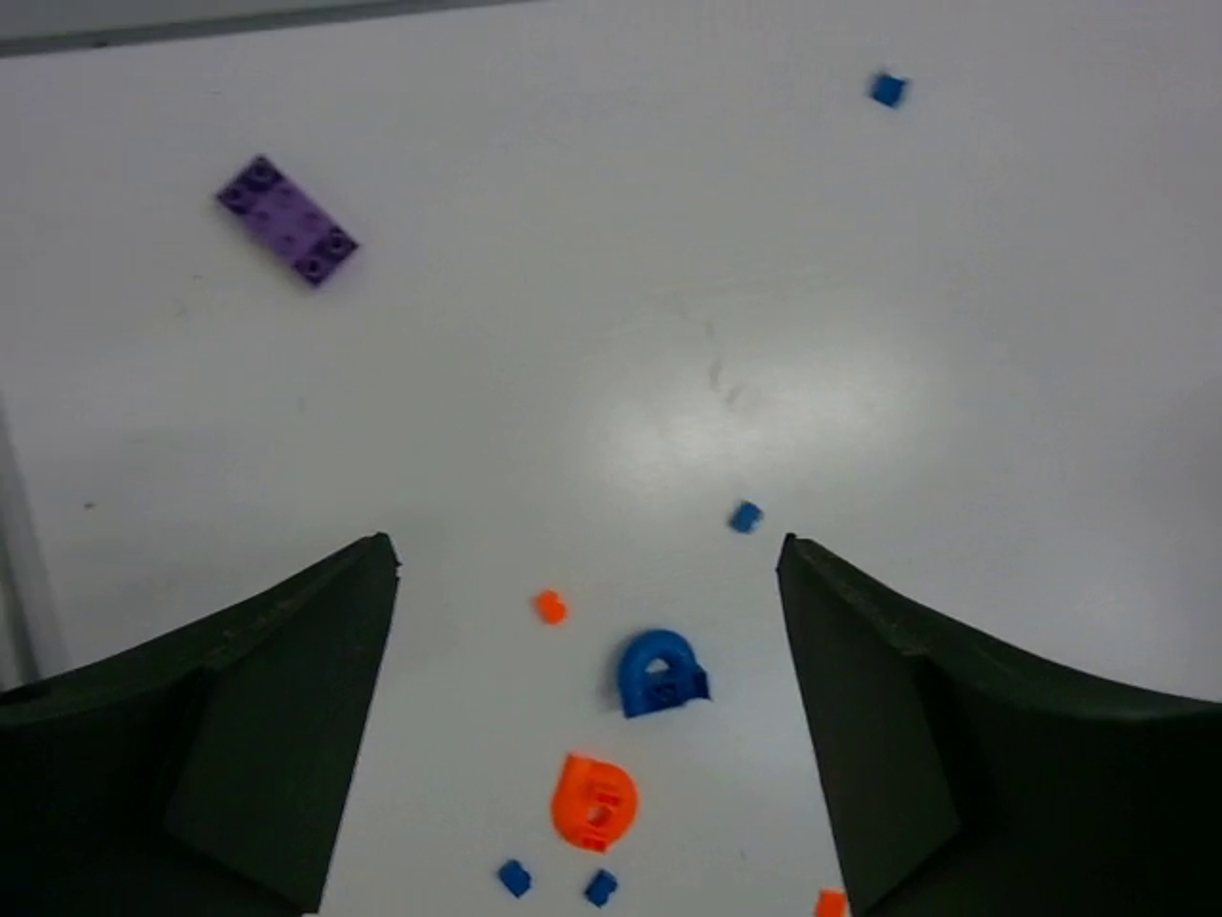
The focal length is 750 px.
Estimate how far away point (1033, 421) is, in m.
0.457
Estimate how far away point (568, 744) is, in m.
0.399
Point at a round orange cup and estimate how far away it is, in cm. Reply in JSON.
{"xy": [594, 799], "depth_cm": 39.5}
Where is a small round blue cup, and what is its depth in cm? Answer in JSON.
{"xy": [663, 673], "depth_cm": 40.2}
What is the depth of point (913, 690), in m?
0.081
